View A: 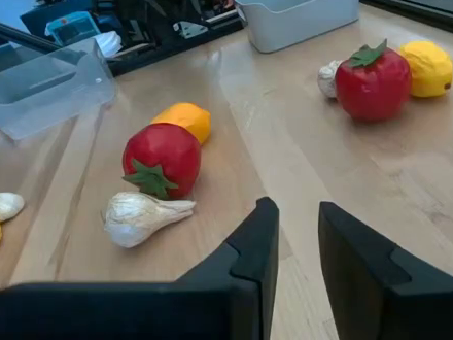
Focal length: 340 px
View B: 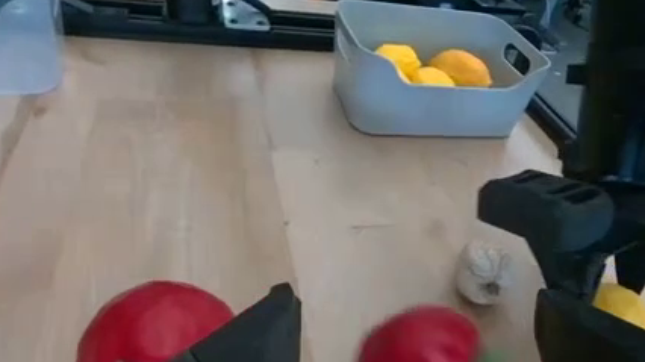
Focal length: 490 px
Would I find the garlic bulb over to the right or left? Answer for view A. left
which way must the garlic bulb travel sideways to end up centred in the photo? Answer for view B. left
